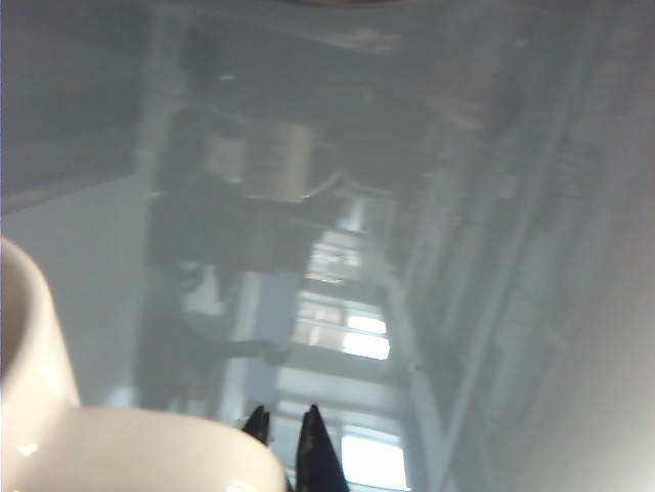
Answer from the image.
Q1. Looking at this photo, what's the depth of point (617, 385)? Tell me briefly.
A1. 40.0 centimetres.

Q2. As seen in the photo, which lies farther from the camera: point (433, 429) or point (331, 53)? Tell me briefly.
A2. Farther: point (433, 429)

Q3. Estimate the camera's range to point (472, 335). Tell me briefly.
A3. Roughly 38.7 centimetres from the viewpoint.

Q4. Estimate how far point (195, 295) lies from point (433, 429) in the physical scene. Tell me briefly.
A4. About 23.8 centimetres apart.

Q5. What's the distance to point (260, 391) from the camera position? Answer in a sentence.
A5. I'd estimate 40.3 centimetres.

Q6. Please tell me the depth of point (195, 295) as seen from the camera. Tell me briefly.
A6. Approximately 37.3 centimetres.

Q7. Please report the distance between the lens and point (238, 403). Tell me briefly.
A7. 40.6 centimetres or so.

